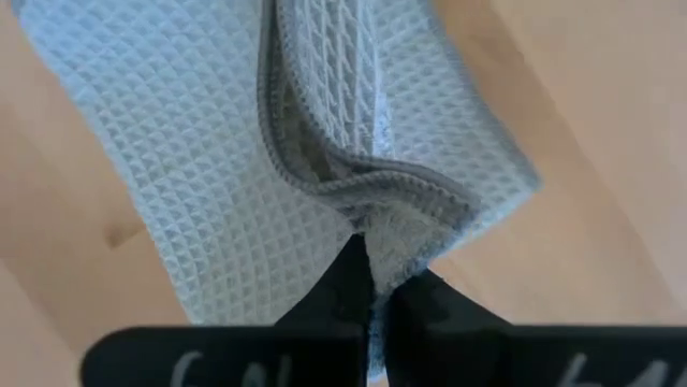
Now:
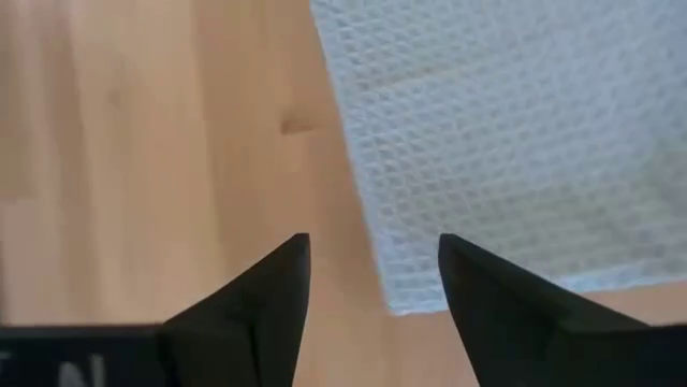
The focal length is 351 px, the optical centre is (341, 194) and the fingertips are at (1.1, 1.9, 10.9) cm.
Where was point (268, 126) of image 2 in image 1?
[93, 242]
